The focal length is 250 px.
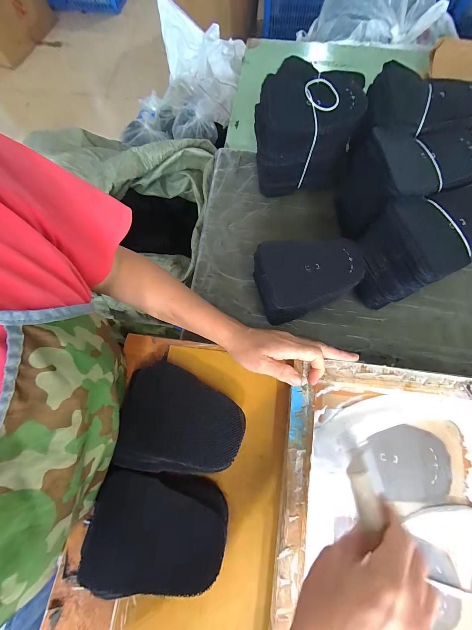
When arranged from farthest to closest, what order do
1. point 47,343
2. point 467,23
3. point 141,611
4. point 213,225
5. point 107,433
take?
point 467,23 → point 213,225 → point 141,611 → point 107,433 → point 47,343

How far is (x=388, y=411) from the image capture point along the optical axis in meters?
0.32

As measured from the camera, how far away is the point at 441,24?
0.77 meters

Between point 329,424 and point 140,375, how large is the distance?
0.26 m

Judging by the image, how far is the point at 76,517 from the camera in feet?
0.95

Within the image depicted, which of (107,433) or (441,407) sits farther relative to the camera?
(441,407)

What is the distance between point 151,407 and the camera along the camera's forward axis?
32.9cm

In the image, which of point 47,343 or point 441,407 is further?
point 441,407

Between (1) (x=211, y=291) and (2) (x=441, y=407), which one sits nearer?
(2) (x=441, y=407)

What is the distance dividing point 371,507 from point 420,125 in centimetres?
47.1

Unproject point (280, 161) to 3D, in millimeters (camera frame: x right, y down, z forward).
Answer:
(74, -250, 406)

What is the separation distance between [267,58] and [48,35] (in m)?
1.99

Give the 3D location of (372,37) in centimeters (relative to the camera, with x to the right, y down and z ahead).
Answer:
(39.5, -79.6, 69.8)

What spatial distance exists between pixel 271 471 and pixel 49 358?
0.28 metres

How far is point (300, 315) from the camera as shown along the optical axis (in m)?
0.42

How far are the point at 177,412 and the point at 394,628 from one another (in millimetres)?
250

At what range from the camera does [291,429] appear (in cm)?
30.5

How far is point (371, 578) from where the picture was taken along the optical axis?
0.18 meters

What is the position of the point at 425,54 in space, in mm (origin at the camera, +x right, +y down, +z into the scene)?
(529, -722, 670)

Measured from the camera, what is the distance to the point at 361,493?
22.4 cm

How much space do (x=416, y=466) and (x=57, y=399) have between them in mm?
394

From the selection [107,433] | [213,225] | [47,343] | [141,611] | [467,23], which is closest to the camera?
[47,343]

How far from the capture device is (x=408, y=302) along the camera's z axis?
42.2 centimetres
